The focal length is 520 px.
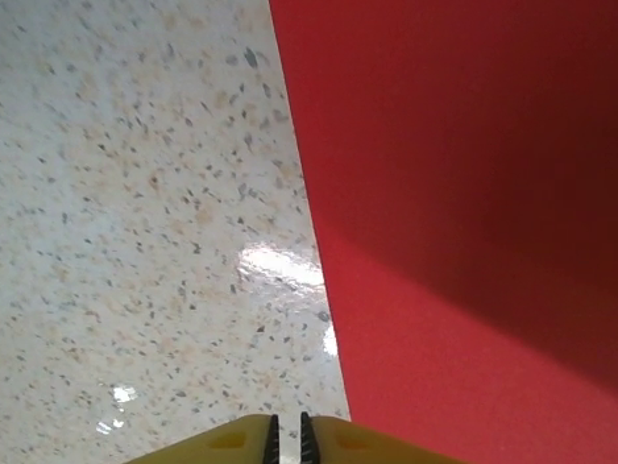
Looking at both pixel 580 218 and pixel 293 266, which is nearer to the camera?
pixel 580 218

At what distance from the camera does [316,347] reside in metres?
0.155

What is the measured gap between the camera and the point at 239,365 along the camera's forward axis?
0.170 m

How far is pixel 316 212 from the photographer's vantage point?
0.140 metres

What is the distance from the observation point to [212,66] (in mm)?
143

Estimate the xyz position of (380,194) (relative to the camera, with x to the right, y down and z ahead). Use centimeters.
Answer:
(1.8, -0.9, 13.0)

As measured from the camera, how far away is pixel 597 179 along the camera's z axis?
0.108 meters

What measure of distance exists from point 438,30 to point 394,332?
75 mm

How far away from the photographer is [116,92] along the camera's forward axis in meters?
0.160

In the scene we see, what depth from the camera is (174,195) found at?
0.529ft

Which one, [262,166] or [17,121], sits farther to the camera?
[17,121]

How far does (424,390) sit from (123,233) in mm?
110

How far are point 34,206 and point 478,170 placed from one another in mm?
160

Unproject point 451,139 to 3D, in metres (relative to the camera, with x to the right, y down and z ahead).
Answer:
(0.032, -0.021, 0.117)

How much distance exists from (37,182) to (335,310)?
0.122 m

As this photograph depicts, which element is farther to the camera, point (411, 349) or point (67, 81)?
point (67, 81)

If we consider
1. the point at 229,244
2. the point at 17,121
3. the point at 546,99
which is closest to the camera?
the point at 546,99

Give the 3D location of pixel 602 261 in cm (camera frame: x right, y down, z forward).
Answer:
(6.2, 0.6, 11.2)

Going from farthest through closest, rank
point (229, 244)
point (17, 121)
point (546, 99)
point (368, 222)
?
point (17, 121) > point (229, 244) > point (368, 222) > point (546, 99)

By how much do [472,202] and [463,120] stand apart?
0.018 meters

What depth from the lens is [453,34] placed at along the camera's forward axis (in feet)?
0.364

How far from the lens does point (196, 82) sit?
0.147m

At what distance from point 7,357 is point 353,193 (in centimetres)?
19.0
